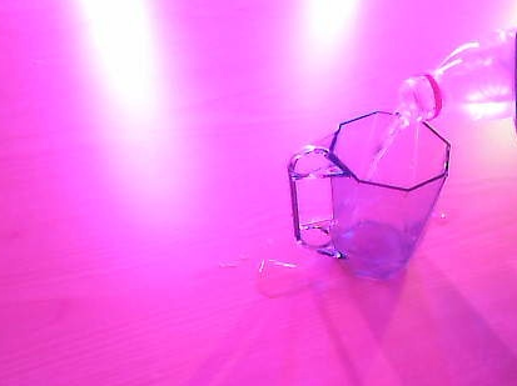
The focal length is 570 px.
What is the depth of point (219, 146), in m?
0.52
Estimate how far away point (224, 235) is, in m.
0.45
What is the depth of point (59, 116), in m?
0.54
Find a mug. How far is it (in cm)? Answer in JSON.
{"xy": [363, 188], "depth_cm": 35.5}
